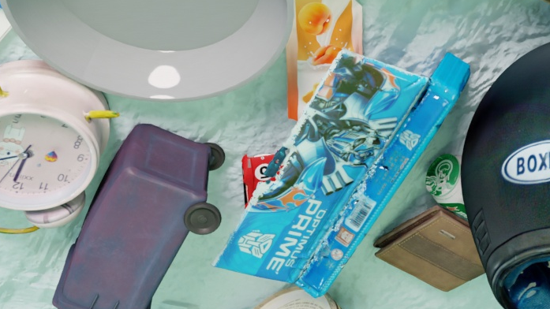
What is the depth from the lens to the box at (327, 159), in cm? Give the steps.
Opposite edges: (451, 53), (297, 285)
Physical size across the view ≈ 24.1 cm
Size in pixels = √((451 − 297)² + (285 − 53)²) = 278 px
Focal length ≈ 720 px
Depth = focal length × physical size / size in pixels = 720 × 24.1 / 278 = 62.4 cm
